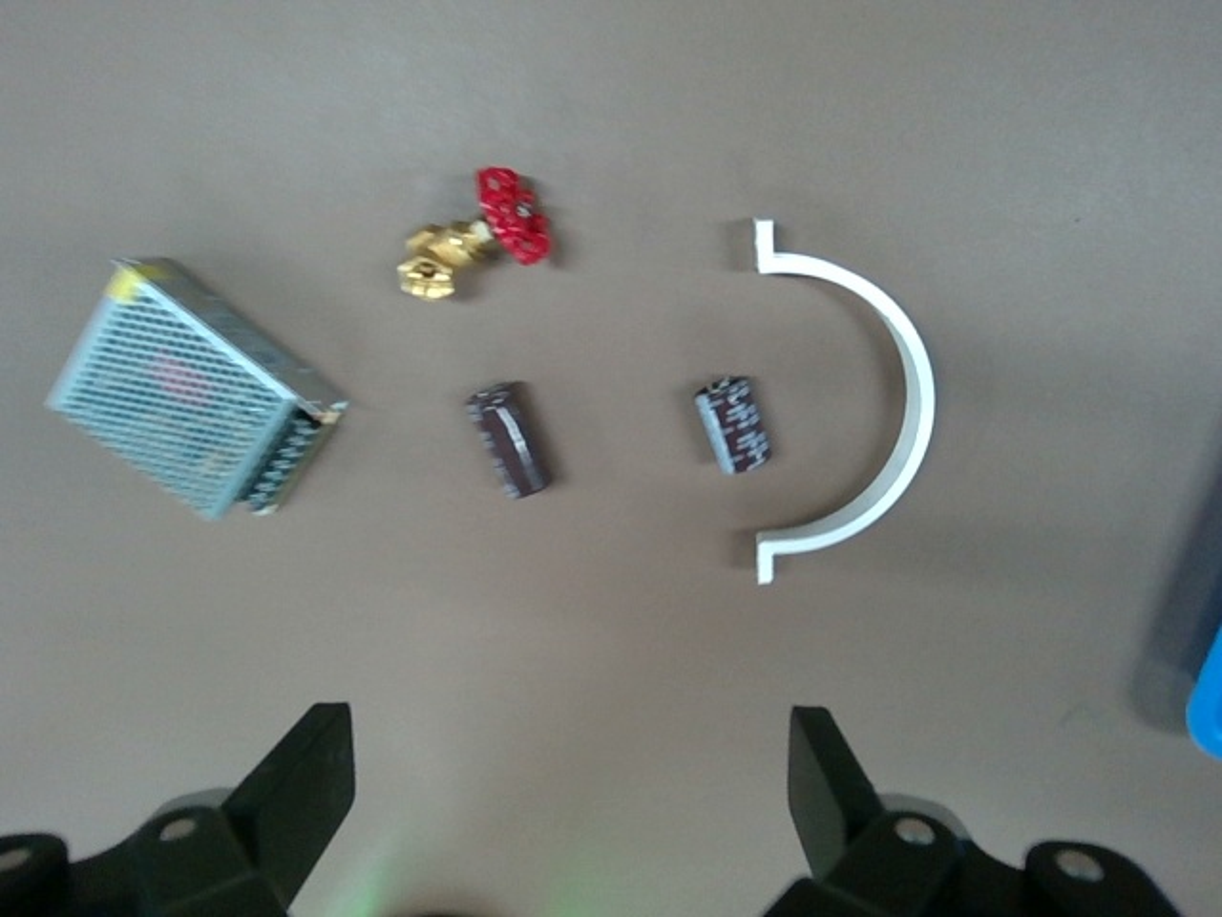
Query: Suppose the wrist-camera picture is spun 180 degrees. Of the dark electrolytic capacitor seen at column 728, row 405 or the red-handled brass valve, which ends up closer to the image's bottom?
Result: the red-handled brass valve
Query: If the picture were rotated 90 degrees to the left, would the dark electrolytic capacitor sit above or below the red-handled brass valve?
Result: above
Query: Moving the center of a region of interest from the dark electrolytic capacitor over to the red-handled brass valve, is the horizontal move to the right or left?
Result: left
